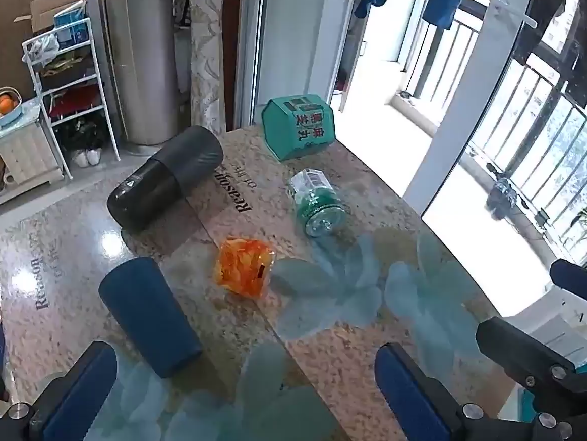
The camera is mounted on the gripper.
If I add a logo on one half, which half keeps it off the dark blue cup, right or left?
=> right
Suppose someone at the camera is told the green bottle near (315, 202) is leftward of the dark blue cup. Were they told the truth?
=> no
